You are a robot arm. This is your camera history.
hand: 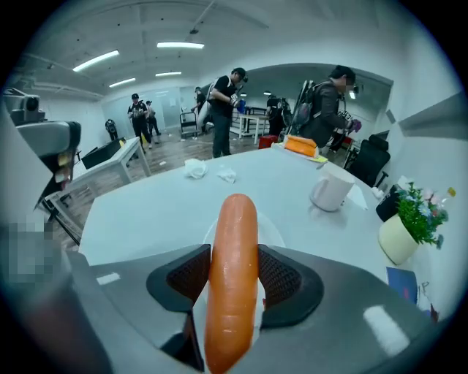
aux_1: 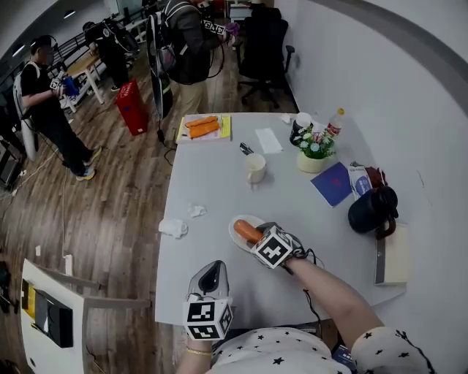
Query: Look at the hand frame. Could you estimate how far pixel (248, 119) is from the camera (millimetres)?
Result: Around 3059 mm
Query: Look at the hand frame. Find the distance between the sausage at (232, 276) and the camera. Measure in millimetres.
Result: Around 81 mm
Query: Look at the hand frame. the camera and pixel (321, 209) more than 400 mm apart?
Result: Nope
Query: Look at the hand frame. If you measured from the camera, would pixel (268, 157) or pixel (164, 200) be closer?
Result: Pixel (164, 200)
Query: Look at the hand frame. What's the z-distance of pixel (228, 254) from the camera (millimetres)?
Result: Around 95 mm
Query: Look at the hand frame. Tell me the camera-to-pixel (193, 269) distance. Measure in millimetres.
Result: Around 73 mm
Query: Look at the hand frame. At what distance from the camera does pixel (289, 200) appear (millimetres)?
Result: Around 247 mm
